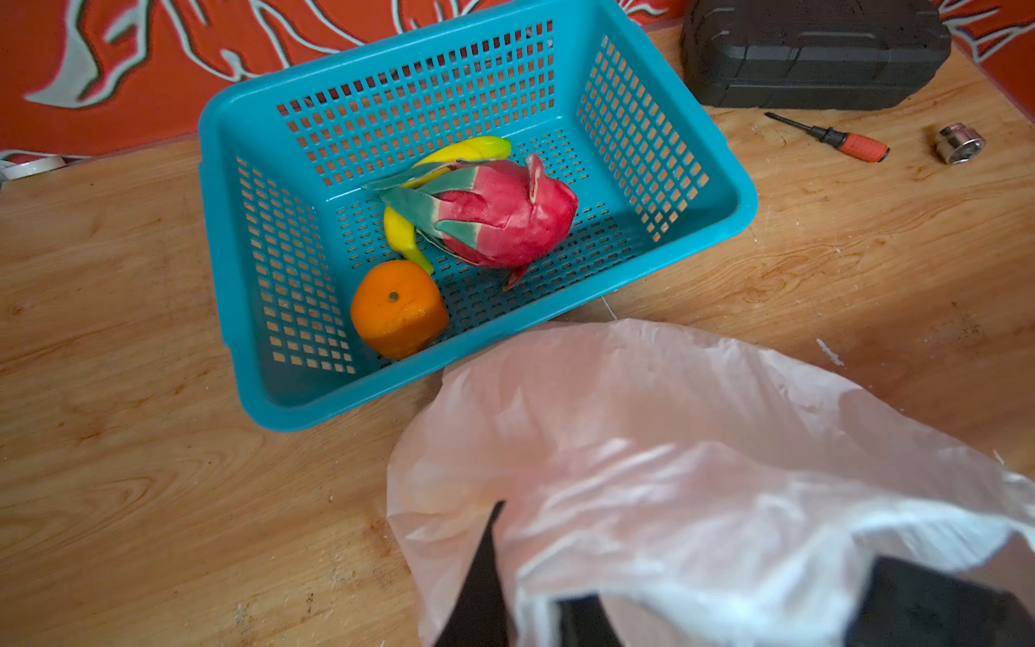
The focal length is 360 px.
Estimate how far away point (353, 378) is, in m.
0.292
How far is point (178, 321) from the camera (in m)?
0.329
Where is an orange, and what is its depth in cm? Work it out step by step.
Location: (400, 317)
Edge pixels: (362, 338), (433, 280)
Span in the image = √((433 − 362)² + (338 − 280)²) = 92 px
True span ≈ 6.7 cm
Depth = focal length × true span / span in the image = 360 × 6.7 / 92 = 26.2 cm
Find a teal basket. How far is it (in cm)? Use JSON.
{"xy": [551, 75], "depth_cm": 36.8}
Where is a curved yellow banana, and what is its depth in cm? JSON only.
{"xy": [400, 236], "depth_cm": 32.5}
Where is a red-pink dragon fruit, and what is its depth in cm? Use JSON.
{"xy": [490, 212], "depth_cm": 27.2}
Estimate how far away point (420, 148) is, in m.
0.371
